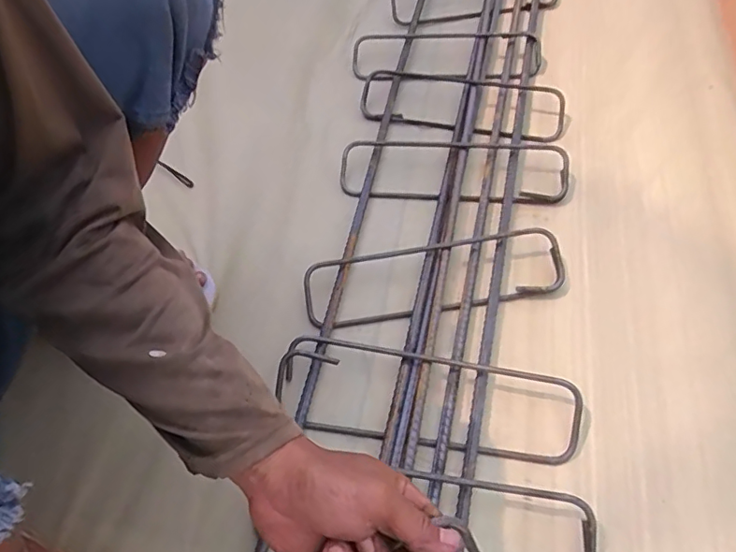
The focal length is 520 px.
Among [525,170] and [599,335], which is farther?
[525,170]

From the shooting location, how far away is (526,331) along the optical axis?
617 mm

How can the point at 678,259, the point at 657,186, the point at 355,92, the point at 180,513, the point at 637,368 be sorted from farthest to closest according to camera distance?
the point at 355,92 → the point at 657,186 → the point at 678,259 → the point at 637,368 → the point at 180,513

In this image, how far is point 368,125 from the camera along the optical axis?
813 millimetres

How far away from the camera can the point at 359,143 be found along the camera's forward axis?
0.766m

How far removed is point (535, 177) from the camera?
2.473 feet

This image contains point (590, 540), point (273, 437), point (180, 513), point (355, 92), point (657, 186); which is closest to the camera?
point (273, 437)

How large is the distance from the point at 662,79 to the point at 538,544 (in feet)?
2.915

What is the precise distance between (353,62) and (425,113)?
18.2 cm

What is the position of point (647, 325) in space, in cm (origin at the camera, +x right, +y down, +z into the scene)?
(31.8, 5.6, 61.4)

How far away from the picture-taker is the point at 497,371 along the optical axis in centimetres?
54.8

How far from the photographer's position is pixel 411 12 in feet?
3.208

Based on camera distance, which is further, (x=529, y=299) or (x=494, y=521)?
(x=529, y=299)

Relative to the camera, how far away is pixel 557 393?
1.856 ft

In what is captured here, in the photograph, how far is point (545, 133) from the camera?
818 millimetres

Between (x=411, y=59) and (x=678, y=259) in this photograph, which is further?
(x=411, y=59)

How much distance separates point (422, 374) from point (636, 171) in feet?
1.490

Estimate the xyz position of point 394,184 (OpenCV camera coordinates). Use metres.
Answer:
(0.036, -0.130, 0.745)

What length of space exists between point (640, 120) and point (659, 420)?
72.2 centimetres

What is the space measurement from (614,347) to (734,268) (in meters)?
0.198

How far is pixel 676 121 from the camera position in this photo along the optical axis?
3.252ft

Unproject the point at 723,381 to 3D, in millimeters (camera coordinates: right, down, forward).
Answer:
(374, 111, 572)

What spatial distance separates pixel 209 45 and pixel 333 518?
1.104 feet
